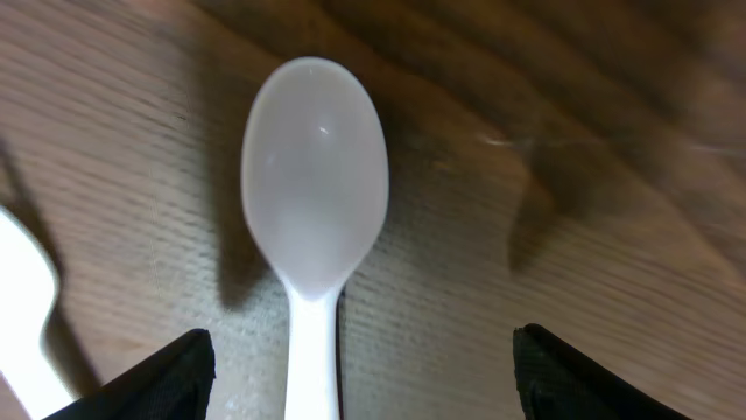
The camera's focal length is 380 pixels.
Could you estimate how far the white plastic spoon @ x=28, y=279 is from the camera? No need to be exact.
10cm
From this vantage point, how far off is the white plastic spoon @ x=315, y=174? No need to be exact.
9cm
